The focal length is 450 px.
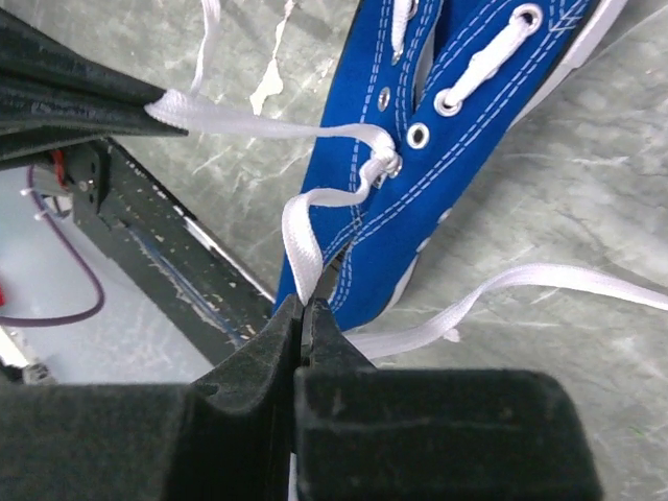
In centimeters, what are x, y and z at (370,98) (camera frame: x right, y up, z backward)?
(1.5, 6.4, -19.0)

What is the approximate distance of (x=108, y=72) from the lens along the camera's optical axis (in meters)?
0.124

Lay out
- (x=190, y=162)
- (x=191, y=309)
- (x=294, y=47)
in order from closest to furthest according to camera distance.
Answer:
(x=294, y=47) < (x=190, y=162) < (x=191, y=309)

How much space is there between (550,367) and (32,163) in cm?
46.7

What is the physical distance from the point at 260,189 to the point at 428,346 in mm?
145

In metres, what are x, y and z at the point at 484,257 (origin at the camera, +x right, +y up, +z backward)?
(0.074, -0.003, -0.224)

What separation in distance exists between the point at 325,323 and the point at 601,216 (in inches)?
5.49

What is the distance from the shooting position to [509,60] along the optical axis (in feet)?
0.485

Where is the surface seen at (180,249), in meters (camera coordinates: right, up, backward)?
(-0.129, 0.000, -0.377)

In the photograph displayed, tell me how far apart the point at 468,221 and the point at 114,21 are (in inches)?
11.52

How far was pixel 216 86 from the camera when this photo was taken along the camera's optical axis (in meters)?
0.288

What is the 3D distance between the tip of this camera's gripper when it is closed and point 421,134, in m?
0.074

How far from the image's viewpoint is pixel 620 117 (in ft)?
0.567

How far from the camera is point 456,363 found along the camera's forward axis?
256 mm

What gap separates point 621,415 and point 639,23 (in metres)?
0.168

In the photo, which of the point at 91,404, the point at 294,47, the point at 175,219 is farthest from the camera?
the point at 175,219

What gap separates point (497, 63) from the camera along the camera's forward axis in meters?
0.146

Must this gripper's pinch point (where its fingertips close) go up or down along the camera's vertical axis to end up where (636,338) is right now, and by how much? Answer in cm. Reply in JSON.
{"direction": "down", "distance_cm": 2.0}

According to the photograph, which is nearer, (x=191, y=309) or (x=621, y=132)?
(x=621, y=132)

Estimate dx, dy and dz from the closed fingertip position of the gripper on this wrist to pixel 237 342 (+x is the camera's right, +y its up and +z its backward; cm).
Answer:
(-7.0, -5.7, -21.6)

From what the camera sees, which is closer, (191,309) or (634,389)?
(634,389)

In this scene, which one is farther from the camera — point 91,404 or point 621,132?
point 621,132

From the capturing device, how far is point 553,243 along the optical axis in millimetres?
203

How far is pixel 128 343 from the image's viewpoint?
19.56 inches

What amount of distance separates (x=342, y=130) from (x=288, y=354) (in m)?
0.114

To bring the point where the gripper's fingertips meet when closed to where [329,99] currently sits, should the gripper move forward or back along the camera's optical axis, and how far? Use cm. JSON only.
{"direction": "forward", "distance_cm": 6.2}

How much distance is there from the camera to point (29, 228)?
554 millimetres
